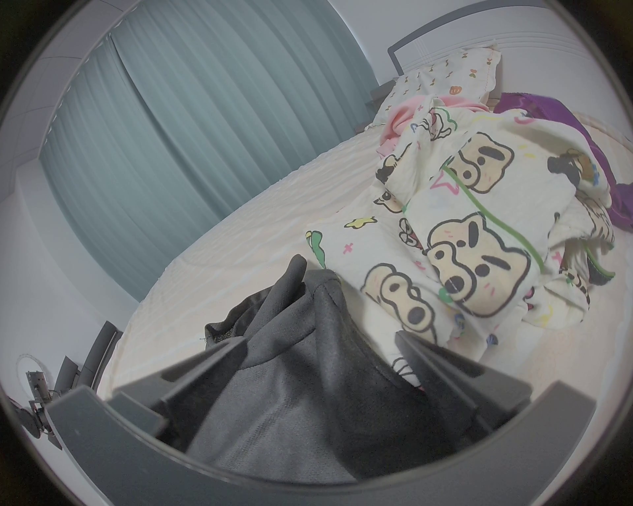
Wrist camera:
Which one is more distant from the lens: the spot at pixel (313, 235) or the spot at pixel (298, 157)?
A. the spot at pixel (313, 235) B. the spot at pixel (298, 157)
B.
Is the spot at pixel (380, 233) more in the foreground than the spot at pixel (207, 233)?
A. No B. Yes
B.
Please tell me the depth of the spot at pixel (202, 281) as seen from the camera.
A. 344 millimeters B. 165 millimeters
A.
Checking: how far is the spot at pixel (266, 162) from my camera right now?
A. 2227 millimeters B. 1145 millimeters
B.
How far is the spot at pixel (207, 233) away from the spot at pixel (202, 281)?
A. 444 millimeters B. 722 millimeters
B.
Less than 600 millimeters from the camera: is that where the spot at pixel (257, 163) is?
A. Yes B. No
B.
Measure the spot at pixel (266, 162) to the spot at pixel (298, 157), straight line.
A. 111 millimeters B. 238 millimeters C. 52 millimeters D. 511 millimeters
B.
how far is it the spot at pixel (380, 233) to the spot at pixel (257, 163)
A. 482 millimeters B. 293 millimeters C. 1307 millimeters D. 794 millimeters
C.
